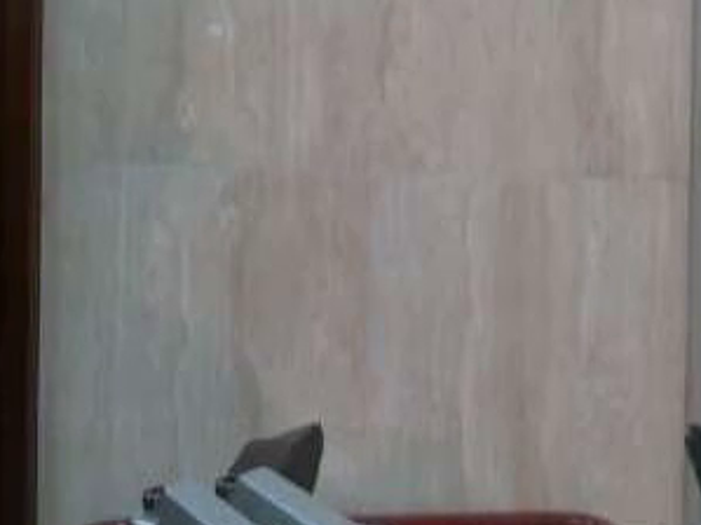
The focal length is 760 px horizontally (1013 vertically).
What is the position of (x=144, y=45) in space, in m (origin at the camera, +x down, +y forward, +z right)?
(-0.120, 0.582, -0.147)

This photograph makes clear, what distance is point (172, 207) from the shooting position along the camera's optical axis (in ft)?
1.921

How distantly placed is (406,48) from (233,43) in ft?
0.422

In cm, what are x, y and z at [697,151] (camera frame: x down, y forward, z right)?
(-6.3, 54.8, 26.5)

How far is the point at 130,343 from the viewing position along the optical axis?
1.934ft

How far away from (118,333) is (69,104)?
0.130m

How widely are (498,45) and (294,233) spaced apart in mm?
189

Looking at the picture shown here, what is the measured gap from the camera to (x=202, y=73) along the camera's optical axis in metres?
0.582

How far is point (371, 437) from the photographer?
587 mm

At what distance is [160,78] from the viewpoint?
0.583m

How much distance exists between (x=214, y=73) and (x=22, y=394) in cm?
21.5

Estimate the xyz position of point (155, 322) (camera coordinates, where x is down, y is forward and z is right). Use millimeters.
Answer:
(32, 589, -137)

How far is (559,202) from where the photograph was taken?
577mm

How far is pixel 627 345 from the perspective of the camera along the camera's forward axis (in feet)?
1.899

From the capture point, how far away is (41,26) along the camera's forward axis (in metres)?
0.580

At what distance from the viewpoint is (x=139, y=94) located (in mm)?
584

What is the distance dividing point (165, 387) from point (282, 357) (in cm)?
8.5

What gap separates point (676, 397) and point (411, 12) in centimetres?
30.6
